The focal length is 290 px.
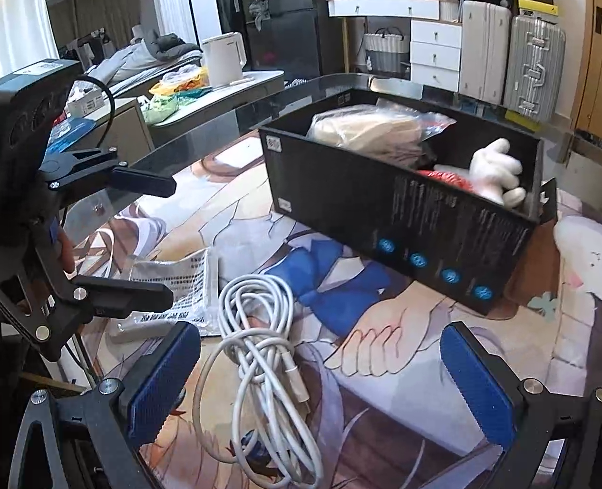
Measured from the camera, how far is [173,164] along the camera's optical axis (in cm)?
34.4

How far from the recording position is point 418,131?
0.177 metres

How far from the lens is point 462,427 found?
10.4cm

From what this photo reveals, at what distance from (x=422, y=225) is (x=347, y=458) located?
12.1cm

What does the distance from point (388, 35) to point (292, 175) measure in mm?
2045

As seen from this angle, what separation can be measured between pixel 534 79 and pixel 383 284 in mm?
1810

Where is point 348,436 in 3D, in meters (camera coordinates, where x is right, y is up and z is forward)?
(0.021, -0.089, 0.113)

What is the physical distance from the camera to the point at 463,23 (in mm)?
1148

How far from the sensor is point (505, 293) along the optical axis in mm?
151

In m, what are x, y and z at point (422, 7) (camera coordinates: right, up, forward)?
(0.721, 1.476, 1.241)

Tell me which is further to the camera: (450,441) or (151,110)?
(151,110)

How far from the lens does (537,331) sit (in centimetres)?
12.8

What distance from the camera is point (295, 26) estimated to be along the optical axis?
1.885 m

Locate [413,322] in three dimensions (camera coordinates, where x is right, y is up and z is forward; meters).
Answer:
(0.063, -0.044, 0.151)

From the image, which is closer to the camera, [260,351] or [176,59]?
[260,351]

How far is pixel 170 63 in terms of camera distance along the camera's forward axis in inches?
58.29

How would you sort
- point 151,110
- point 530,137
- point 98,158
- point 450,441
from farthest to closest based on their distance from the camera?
1. point 151,110
2. point 98,158
3. point 530,137
4. point 450,441

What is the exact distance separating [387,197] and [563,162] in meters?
0.352

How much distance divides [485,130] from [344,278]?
0.515 ft

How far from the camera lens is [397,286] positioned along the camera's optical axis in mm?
170

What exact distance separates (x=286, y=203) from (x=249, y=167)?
103mm

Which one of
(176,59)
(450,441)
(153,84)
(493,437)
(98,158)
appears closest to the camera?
(493,437)
